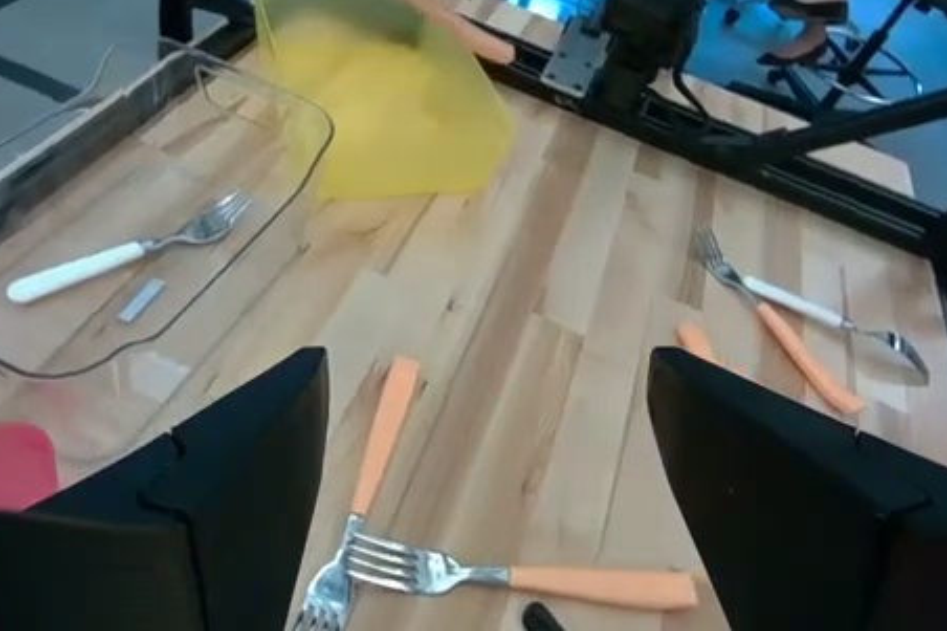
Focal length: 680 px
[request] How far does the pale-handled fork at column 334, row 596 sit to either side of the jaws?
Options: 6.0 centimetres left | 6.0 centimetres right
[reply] 6.0 centimetres left
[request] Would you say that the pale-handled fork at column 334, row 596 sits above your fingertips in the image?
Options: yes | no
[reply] no
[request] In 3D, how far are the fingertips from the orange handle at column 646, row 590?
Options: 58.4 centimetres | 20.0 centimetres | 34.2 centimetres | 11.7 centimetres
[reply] 34.2 centimetres
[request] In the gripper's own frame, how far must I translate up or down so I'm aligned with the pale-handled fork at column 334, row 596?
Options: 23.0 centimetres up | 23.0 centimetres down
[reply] 23.0 centimetres down
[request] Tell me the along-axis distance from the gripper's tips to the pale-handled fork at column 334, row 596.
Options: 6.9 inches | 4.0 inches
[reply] 6.9 inches
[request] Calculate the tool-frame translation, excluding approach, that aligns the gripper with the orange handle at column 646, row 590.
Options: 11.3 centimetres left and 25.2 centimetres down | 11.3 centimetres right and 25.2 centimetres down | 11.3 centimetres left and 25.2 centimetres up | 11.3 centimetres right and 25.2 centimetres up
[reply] 11.3 centimetres right and 25.2 centimetres down
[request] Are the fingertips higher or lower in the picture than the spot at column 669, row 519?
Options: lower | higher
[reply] higher
